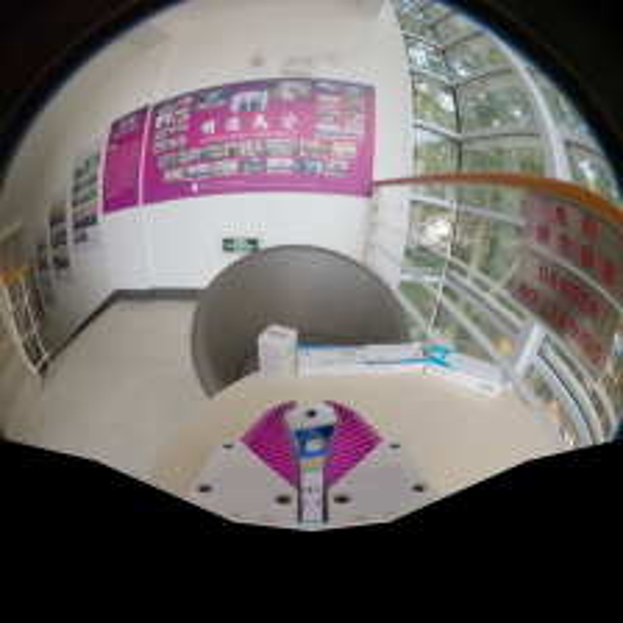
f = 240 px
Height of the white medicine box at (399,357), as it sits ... 0.022 m
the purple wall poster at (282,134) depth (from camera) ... 1.657 m
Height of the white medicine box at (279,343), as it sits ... 0.072 m
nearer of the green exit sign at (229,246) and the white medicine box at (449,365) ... The white medicine box
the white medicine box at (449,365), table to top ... 0.025 m
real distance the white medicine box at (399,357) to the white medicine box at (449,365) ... 0.094 m
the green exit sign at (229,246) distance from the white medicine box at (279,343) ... 2.048 m
